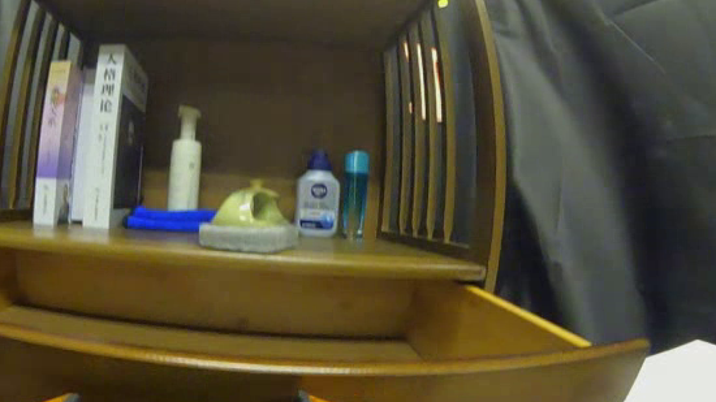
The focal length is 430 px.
The grey sponge-like block located at x=247, y=237 — depth?
1) 20 cm
2) 12 cm
3) 35 cm
=> 3
The small white bottle located at x=316, y=197 closer than the countertop located at x=396, y=264?
1) No
2) Yes
=> 1
What's the z-distance of the blue cloth located at x=168, y=219 from the camera?
1) 49 cm
2) 95 cm
=> 1
Does the white pump bottle located at x=185, y=160 lie beyond 30 cm of the camera?
1) Yes
2) No
=> 1
What's the distance to the surface at x=33, y=259 from the camera position?
1) 18 cm
2) 8 cm
3) 38 cm
=> 3
the depth at the surface at x=24, y=277?
1) 57 cm
2) 17 cm
3) 26 cm
4) 38 cm
=> 4
From the camera's point of view, is the surface at x=268, y=335 or the surface at x=387, y=141 farther away?
1) the surface at x=268, y=335
2) the surface at x=387, y=141
=> 2
